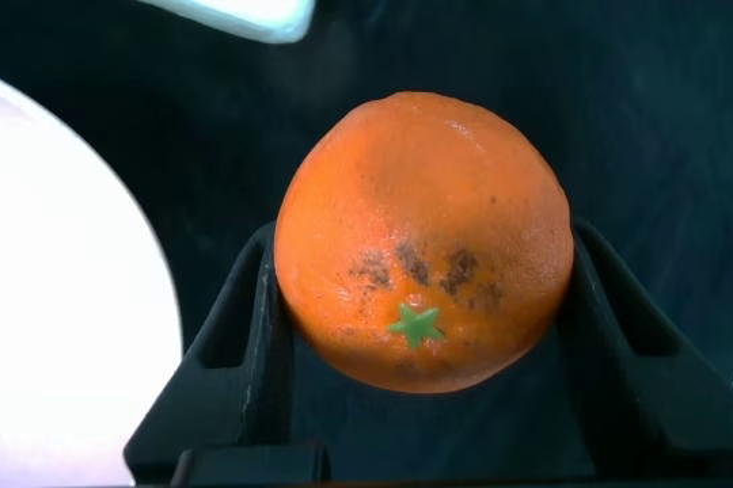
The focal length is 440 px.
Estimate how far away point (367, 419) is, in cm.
21.2
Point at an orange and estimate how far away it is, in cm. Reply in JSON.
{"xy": [424, 241], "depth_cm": 7.7}
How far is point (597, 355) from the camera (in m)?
0.08
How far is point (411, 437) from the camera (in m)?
0.22
